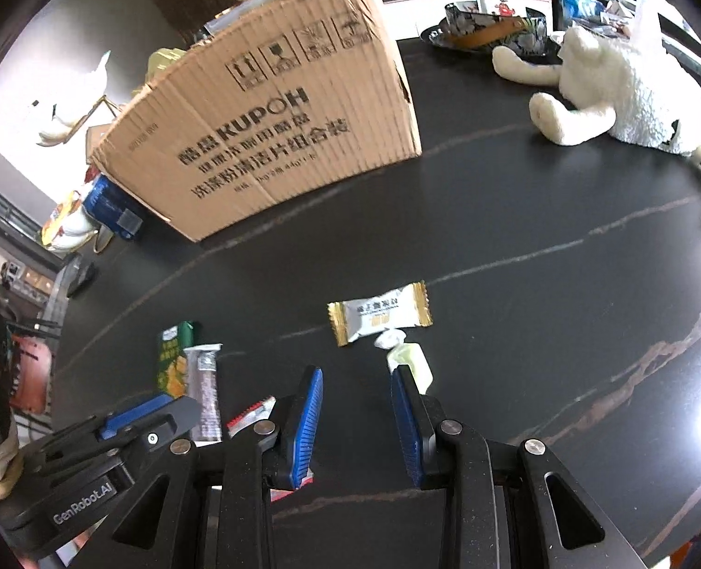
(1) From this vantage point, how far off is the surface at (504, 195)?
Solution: 0.173m
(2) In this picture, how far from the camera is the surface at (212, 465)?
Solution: 0.060m
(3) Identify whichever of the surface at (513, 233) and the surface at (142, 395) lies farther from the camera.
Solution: the surface at (142, 395)
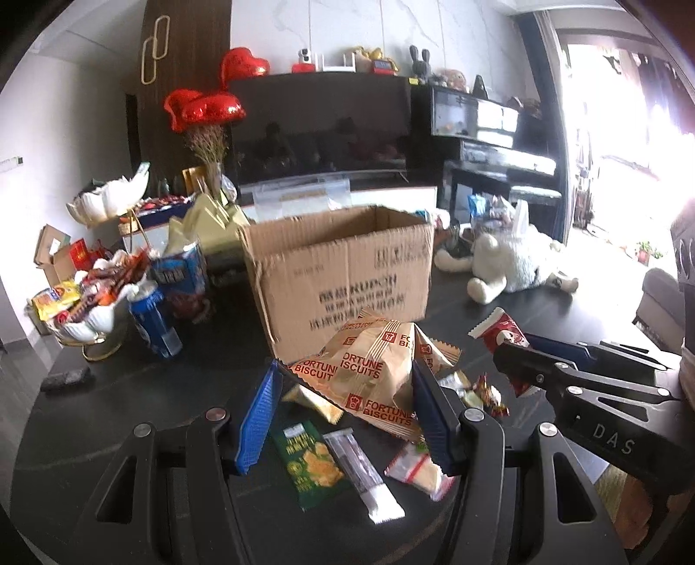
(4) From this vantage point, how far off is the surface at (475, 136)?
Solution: 1.529m
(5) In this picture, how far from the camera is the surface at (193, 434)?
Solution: 0.064m
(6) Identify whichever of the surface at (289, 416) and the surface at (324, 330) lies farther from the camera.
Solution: the surface at (324, 330)
